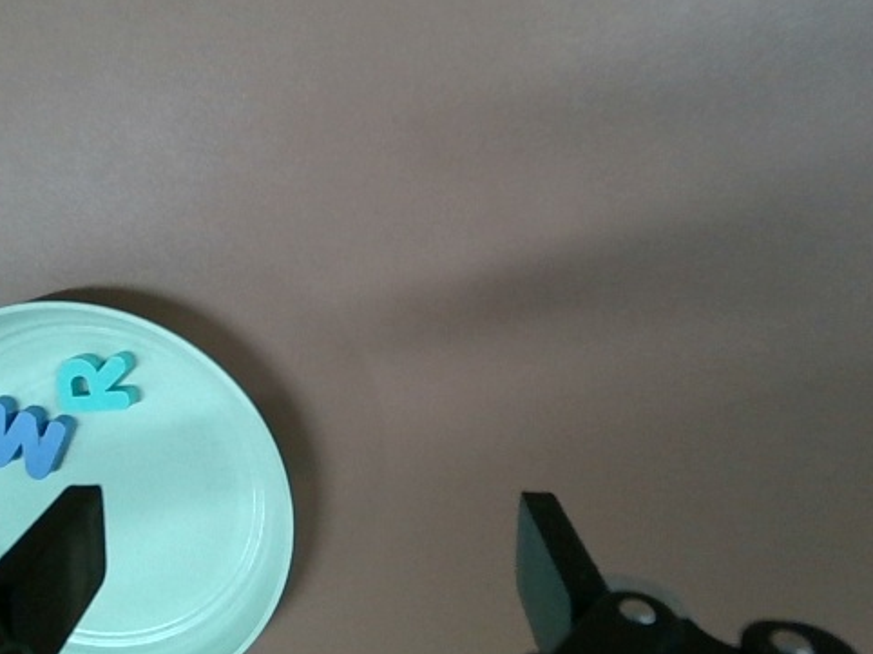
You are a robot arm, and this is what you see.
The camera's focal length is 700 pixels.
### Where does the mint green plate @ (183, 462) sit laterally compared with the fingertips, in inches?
That's 2.8 inches left.

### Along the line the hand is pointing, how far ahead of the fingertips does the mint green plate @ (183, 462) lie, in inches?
Close to 6.4 inches.

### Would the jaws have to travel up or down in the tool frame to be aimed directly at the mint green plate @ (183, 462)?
Shift down.

